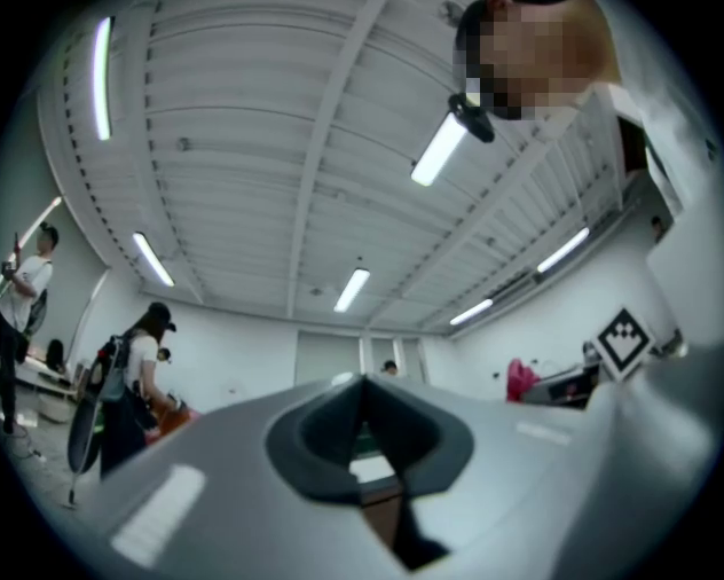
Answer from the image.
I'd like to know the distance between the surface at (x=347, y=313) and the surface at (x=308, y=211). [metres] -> 2.60 m
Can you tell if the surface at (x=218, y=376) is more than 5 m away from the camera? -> No
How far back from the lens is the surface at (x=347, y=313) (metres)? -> 3.91 m
